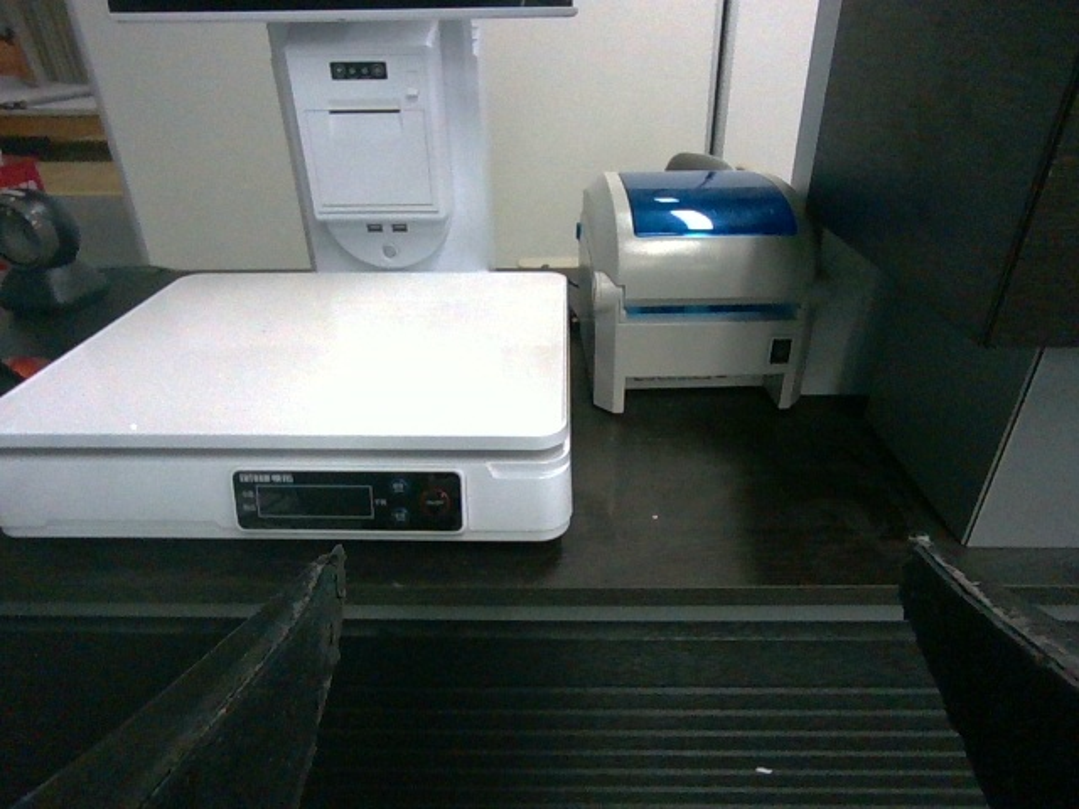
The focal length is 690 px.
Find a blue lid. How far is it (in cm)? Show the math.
Position in the image: (671, 203)
Endpoints: (629, 203), (788, 203)
Size in pixels = 788 − 629 = 159 px
True size ≈ 12.2 cm
Depth = focal length × true size / size in pixels = 690 × 12.2 / 159 = 52.9 cm
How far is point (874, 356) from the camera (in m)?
0.56
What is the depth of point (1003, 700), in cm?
7.9
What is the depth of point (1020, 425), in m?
0.38
